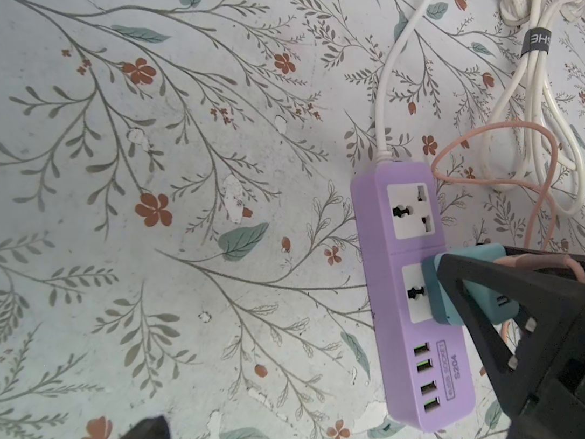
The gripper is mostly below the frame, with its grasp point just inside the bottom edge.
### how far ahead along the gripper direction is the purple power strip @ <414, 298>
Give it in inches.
~4.6 in

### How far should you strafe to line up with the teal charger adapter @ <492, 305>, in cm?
7.3 cm right

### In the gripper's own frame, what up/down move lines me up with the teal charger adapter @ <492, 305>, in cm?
2.4 cm down

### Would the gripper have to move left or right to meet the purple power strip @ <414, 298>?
right

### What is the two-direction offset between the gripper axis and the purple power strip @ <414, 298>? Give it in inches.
1.6 in right / 1.7 in down

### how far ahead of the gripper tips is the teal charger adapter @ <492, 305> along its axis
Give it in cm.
~8.3 cm

